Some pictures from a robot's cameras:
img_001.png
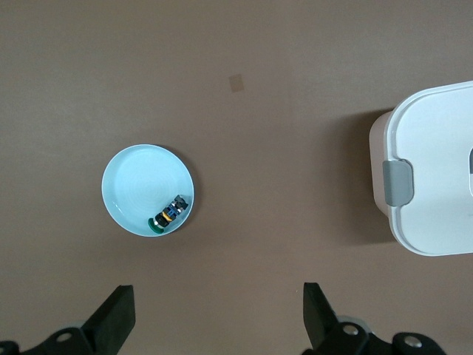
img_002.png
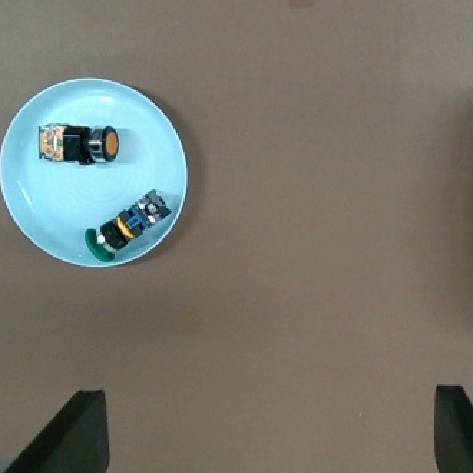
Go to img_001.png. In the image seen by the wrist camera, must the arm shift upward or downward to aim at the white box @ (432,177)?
Up
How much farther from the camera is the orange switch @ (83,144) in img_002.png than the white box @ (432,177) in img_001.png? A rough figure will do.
0.14 metres
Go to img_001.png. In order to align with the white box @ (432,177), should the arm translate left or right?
Right
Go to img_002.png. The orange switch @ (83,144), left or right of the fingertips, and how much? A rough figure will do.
0.20 metres left
